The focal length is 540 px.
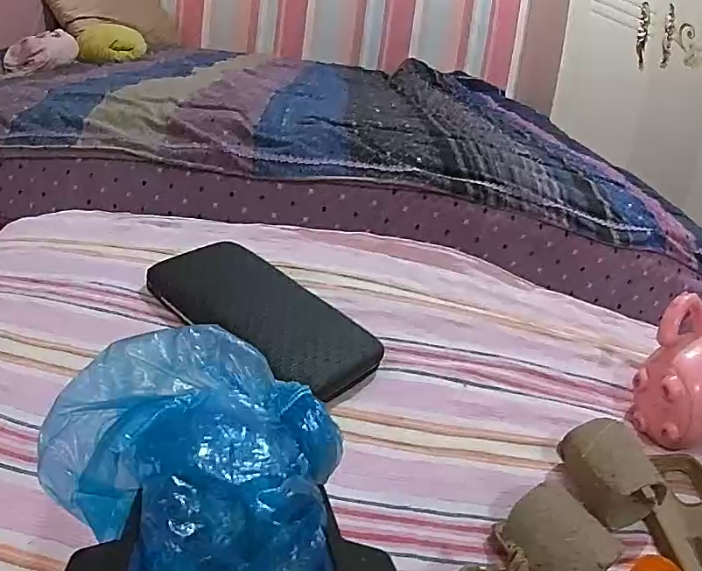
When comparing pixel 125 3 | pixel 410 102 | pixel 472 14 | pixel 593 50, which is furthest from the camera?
pixel 472 14

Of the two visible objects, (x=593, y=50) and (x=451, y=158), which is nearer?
(x=451, y=158)

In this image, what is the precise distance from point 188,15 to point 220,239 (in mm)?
2632

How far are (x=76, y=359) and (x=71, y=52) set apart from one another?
166.8 cm

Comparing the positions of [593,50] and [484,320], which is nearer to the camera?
[484,320]

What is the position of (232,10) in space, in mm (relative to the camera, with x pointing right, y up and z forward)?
(-531, 1452, 2529)

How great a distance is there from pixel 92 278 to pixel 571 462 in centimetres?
33.0

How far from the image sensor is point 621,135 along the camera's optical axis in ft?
6.948

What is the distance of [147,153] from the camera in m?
0.838

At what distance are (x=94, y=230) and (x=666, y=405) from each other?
45.5 centimetres

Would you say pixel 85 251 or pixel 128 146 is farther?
pixel 128 146

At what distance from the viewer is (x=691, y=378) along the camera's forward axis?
30.6cm

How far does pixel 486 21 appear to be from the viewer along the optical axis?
8.289ft

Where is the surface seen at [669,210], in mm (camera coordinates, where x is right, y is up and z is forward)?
(703, 186, 1031)

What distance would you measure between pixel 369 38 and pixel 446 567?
275.7cm

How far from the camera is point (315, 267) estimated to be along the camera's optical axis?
406 mm

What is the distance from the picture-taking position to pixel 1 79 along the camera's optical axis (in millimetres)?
1149

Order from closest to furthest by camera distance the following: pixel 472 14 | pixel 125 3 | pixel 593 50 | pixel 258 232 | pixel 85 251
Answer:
pixel 85 251 < pixel 258 232 < pixel 593 50 < pixel 125 3 < pixel 472 14

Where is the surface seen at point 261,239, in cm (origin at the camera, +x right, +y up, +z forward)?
(-7.1, 3.7, 42.9)

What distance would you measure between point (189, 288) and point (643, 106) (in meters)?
2.376

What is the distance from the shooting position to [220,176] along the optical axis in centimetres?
84.1

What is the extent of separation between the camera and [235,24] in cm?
256.0

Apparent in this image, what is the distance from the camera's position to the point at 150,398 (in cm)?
11.4
